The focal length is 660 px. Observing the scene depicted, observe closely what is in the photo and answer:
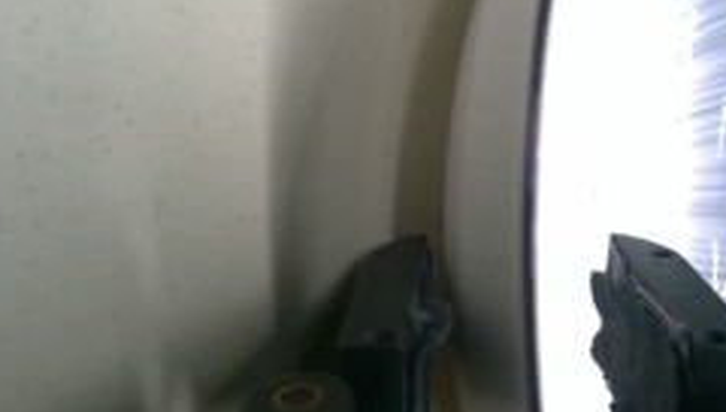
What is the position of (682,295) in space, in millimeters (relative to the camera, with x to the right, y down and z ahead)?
(39, 11, 76)

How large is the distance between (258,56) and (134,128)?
0.020 metres

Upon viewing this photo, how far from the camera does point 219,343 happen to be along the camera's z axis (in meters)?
0.085

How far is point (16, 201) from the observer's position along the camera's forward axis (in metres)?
0.068

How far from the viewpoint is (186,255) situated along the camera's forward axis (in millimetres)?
81

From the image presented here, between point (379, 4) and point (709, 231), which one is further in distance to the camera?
point (709, 231)

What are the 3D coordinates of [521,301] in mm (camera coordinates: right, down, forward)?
(18, 11, 74)

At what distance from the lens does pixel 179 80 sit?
81 mm

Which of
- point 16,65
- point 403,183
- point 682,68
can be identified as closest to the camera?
point 16,65

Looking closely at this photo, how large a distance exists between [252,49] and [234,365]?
40 mm

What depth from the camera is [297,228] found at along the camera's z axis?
0.311 feet

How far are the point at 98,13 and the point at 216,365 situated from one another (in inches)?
1.65

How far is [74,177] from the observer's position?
0.235ft

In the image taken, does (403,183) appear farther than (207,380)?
Yes

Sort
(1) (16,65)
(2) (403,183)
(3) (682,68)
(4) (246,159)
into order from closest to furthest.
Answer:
(1) (16,65) → (4) (246,159) → (2) (403,183) → (3) (682,68)

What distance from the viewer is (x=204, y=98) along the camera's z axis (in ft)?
0.272

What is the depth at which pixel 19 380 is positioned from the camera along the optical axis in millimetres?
68

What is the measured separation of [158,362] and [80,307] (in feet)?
0.038

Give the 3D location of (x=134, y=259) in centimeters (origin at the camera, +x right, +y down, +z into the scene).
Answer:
(-2.5, 0.6, 7.6)

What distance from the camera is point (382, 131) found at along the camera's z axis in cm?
10.9

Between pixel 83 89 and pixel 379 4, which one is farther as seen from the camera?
pixel 379 4

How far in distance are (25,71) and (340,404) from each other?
0.043 metres
